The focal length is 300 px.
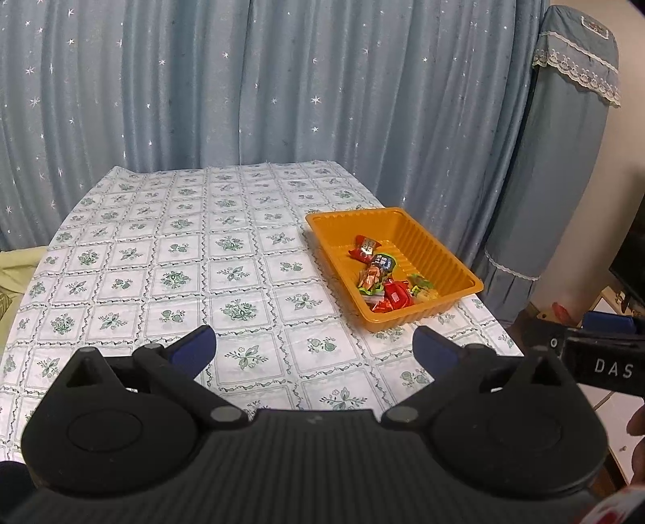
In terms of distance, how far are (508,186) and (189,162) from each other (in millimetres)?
1374

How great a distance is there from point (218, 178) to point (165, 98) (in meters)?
0.335

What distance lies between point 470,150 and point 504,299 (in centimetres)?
77.7

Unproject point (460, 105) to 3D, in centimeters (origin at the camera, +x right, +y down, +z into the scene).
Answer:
(65.1, -66.6, 110.6)

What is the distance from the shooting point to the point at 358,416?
0.194ft

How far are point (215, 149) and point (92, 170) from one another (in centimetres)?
45.1

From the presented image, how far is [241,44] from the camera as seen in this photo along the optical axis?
71.4cm

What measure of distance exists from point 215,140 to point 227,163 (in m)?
0.090

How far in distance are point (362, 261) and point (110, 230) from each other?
1.766 feet

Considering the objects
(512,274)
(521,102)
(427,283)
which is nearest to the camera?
(427,283)

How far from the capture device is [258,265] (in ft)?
1.712

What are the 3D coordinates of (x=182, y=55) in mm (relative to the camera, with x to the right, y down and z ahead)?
(-421, -633, 734)

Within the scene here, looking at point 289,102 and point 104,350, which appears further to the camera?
point 289,102

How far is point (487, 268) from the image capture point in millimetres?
1349

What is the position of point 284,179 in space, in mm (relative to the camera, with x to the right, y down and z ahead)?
(-85, -218, 842)

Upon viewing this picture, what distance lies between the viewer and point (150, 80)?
705 mm

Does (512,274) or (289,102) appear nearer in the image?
(289,102)

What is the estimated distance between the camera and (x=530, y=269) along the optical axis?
1.215 metres

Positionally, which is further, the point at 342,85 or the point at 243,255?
the point at 342,85

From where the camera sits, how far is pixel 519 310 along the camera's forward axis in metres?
1.357

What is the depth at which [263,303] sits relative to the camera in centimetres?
45.1

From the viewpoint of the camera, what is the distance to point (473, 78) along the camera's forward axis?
102.5cm

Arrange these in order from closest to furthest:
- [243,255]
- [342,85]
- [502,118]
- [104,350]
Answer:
[104,350]
[243,255]
[342,85]
[502,118]
